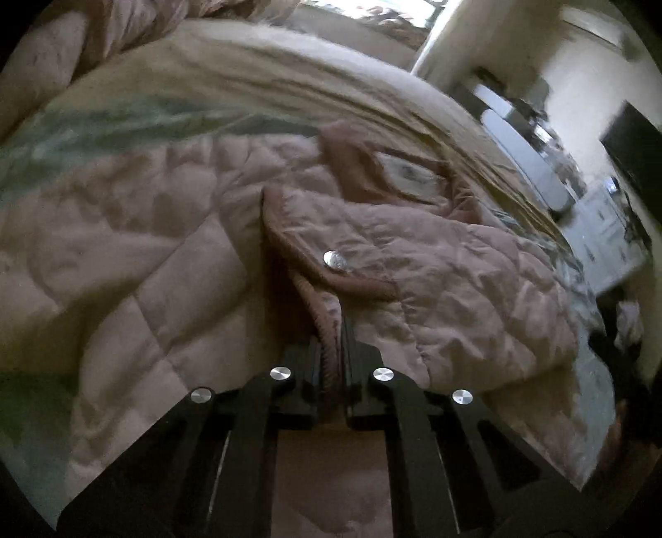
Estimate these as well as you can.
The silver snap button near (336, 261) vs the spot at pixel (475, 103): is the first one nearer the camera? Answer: yep
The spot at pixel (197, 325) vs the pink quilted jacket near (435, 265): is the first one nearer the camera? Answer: yep
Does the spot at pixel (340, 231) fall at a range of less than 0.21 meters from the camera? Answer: yep
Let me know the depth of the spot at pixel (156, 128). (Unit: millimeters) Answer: The depth is 213 millimeters.
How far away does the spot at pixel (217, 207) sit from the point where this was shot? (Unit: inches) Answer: About 6.4 inches.
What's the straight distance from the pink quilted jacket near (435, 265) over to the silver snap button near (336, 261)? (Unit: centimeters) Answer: About 6.6 centimeters, straight-line.
